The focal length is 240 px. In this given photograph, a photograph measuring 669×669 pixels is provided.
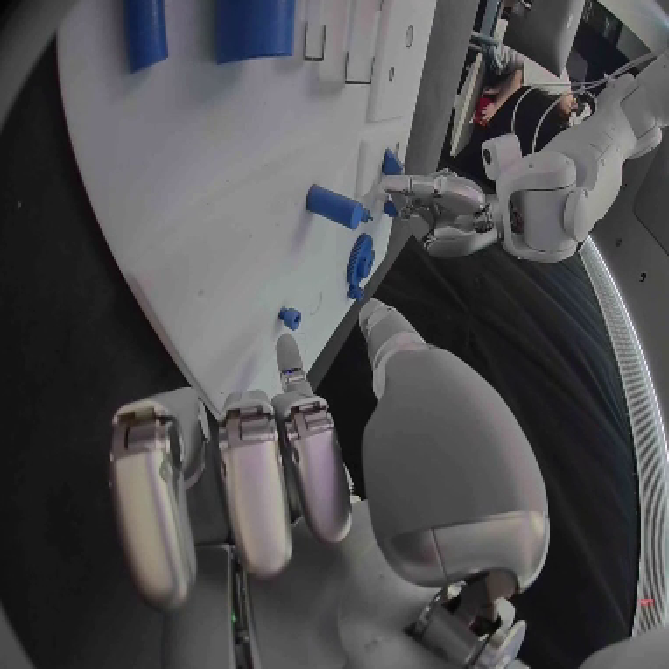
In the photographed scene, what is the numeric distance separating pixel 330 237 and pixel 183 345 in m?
0.152

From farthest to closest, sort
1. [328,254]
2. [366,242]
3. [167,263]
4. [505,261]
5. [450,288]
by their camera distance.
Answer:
[505,261], [450,288], [366,242], [328,254], [167,263]

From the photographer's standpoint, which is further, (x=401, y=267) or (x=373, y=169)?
(x=401, y=267)

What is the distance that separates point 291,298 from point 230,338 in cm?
6.6

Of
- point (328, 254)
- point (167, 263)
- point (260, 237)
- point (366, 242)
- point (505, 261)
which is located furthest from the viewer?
point (505, 261)

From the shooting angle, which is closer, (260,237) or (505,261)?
(260,237)

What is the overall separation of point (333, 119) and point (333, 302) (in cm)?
18.2

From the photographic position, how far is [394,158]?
25.3 centimetres

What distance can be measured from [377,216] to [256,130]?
259 millimetres

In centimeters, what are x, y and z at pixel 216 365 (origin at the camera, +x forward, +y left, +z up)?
(13.4, 7.2, -1.3)

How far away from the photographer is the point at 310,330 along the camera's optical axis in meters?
0.273

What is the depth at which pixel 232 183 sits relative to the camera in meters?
0.101

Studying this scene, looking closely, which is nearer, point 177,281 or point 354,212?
point 177,281

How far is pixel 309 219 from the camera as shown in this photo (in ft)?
0.561

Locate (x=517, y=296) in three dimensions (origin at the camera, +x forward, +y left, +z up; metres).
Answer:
(1.089, -1.026, 0.199)

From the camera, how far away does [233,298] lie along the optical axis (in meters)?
0.130

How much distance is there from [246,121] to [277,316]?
4.38 inches

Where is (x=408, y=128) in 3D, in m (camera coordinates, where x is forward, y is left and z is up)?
(0.291, -0.101, 0.244)

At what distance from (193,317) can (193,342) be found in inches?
0.44

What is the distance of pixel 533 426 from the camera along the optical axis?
664 mm

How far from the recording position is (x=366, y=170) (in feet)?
0.760

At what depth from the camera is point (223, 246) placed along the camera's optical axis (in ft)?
0.363

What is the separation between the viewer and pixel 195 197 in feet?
0.285
